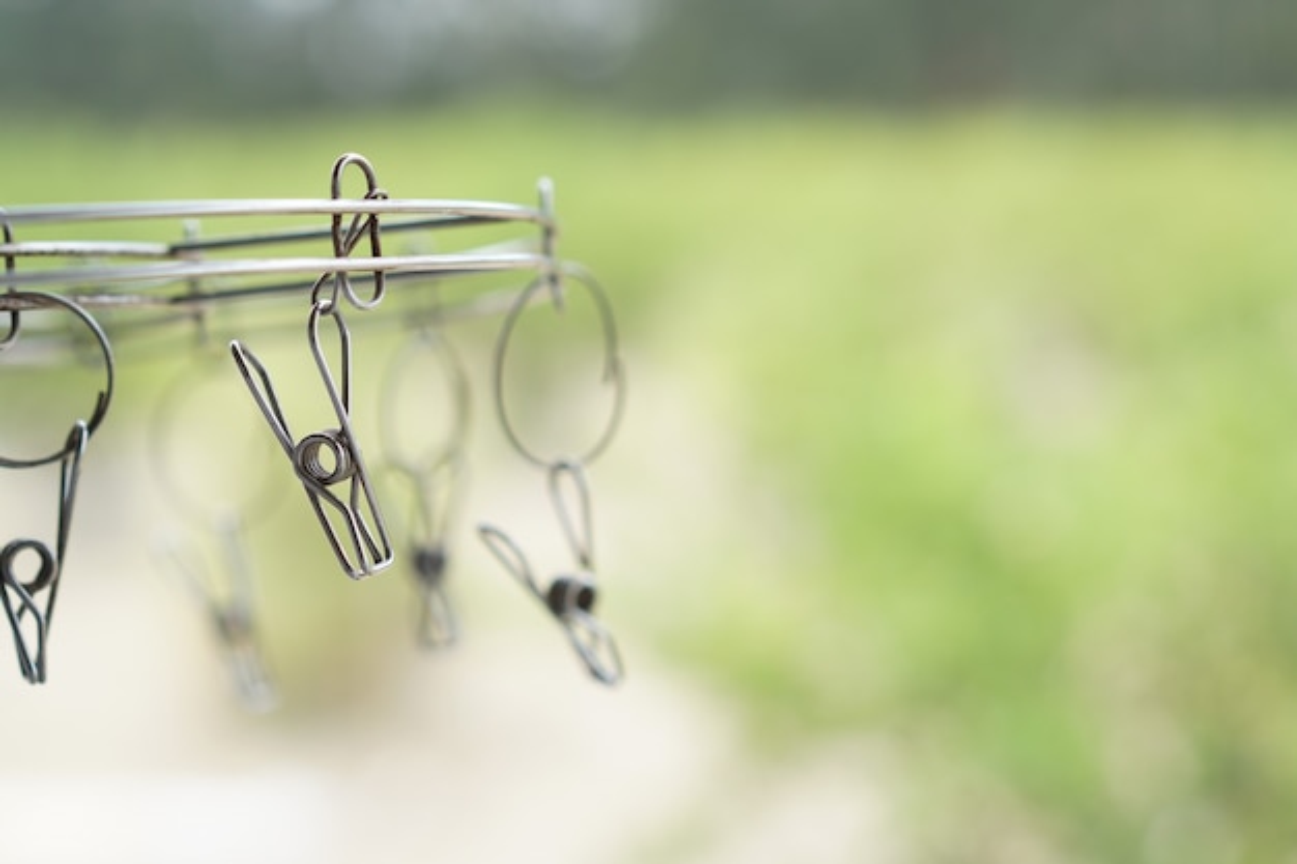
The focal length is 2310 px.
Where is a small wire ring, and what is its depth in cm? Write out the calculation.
Location: (608, 367)
Edge pixels: (556, 463), (568, 264)
Span in pixels = √((568 − 556)² + (463 − 264)²) = 199 px
Actual span ≈ 4.6 cm
Depth = focal length × actual span / span in pixels = 2310 × 4.6 / 199 = 53.4 cm
